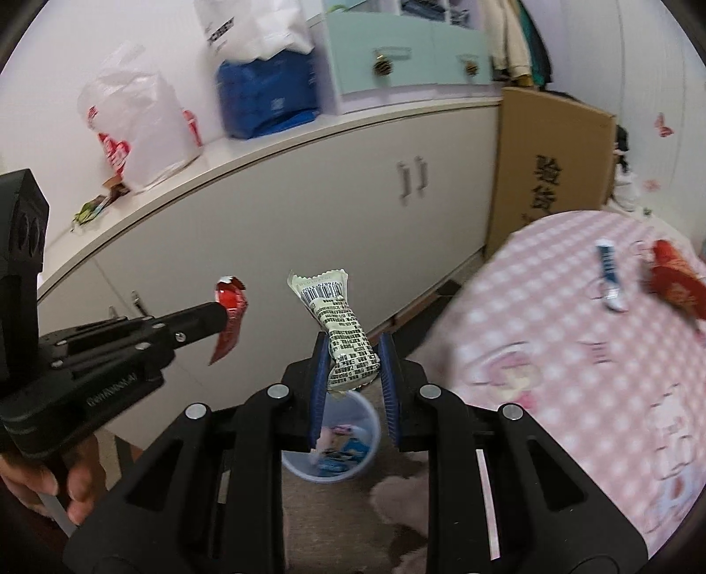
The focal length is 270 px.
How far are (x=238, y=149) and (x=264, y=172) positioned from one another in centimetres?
10.6

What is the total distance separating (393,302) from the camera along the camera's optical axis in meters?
0.96

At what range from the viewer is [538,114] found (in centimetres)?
65.5

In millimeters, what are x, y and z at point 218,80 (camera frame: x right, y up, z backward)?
(-364, 513, -528)

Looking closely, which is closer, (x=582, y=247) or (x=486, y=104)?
(x=582, y=247)

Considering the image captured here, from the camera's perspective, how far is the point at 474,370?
0.523 ft

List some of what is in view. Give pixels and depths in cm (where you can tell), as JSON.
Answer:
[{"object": "pale blue trash bin", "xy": [331, 435], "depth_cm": 71.3}, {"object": "blue sachet", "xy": [609, 274]}, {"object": "pale green snack wrapper", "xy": [342, 327], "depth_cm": 12.2}, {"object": "red packet", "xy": [677, 283]}, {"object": "pink checked table", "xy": [552, 336], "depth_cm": 16.3}, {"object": "blue bag", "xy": [265, 97], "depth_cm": 51.9}]

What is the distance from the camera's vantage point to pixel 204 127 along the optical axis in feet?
2.33

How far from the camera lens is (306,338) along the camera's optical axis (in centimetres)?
78.1

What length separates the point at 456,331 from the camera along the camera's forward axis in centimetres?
19.1

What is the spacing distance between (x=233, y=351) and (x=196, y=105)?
0.77 metres

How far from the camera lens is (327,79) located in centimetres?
56.2

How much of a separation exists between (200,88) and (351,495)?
1338 mm

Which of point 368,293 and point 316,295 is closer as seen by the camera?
point 316,295

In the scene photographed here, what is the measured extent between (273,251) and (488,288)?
467 millimetres

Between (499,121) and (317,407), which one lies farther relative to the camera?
(499,121)

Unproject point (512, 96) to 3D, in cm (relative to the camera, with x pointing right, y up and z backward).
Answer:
(56.2, 62.2, -69.5)

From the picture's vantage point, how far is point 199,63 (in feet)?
1.88
